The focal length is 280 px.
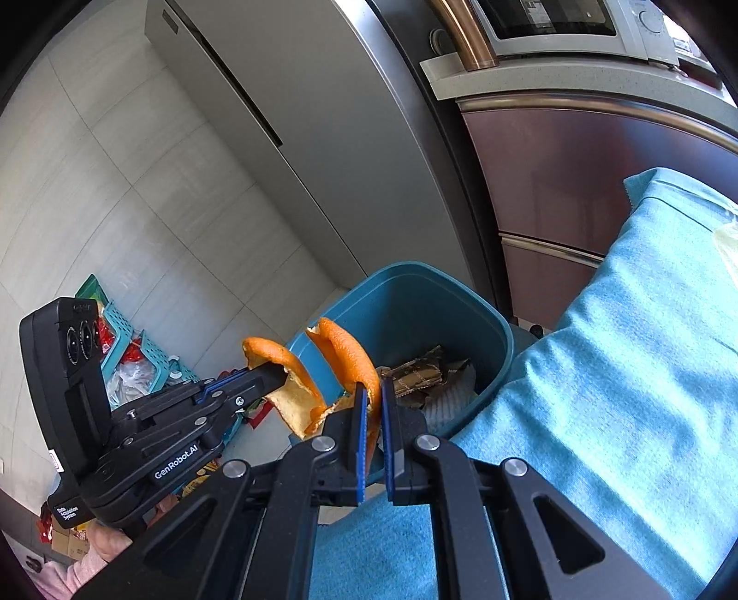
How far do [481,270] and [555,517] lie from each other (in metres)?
0.704

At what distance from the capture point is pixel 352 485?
6.5 cm

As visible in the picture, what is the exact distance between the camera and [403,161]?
492 mm

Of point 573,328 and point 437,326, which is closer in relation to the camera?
point 573,328

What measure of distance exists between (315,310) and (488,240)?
1088 millimetres

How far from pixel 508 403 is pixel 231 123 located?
3.690ft

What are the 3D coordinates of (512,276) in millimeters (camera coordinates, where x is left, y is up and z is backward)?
(-372, 115, -672)

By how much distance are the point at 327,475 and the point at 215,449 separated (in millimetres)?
83

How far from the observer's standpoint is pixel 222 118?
75.0 cm

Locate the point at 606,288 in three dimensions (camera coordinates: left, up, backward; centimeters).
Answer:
(-12.9, 1.8, -11.5)

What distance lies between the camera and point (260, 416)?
122.4 cm

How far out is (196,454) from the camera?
0.338 feet

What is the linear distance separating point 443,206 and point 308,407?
1.616 ft

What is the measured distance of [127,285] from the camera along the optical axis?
88.4 cm

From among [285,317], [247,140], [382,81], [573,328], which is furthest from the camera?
[285,317]

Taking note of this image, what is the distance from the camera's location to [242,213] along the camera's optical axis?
1.127 meters

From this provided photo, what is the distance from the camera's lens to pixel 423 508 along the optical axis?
103 millimetres

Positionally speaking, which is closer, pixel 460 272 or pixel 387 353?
pixel 387 353

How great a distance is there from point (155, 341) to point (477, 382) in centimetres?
133.6

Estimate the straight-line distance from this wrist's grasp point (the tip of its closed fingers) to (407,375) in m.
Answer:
0.184

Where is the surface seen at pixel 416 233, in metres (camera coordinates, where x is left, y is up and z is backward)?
(-0.112, 0.214, -0.671)

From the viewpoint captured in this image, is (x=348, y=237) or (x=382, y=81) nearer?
(x=382, y=81)

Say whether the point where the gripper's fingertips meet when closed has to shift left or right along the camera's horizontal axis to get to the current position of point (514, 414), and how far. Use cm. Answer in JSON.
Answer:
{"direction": "right", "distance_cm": 6.3}

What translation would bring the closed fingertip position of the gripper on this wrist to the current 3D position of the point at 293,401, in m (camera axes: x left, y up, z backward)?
(0.053, -0.018, -0.050)

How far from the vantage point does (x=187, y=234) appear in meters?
1.004

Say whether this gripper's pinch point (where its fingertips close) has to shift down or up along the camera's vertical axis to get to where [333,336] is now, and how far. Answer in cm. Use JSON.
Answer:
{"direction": "up", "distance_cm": 2.8}

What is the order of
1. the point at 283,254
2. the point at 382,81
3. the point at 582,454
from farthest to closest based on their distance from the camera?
1. the point at 283,254
2. the point at 382,81
3. the point at 582,454
